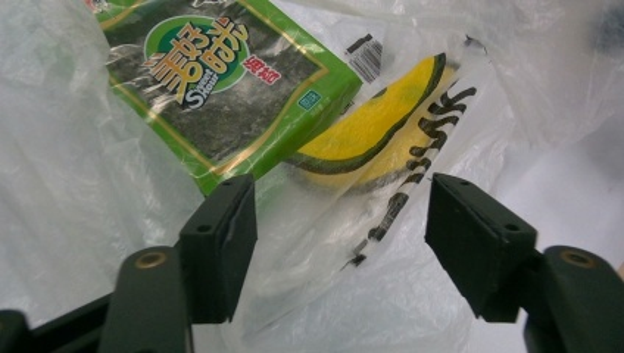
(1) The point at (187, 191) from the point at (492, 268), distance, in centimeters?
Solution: 12.9 centimeters
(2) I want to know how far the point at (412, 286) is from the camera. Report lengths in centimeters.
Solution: 17.2 centimeters
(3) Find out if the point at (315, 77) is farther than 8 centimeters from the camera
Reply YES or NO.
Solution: YES
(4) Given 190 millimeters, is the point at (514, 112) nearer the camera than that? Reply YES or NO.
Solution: NO
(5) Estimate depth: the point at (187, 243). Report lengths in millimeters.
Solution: 68 millimeters
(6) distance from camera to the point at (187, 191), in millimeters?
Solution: 152 millimeters
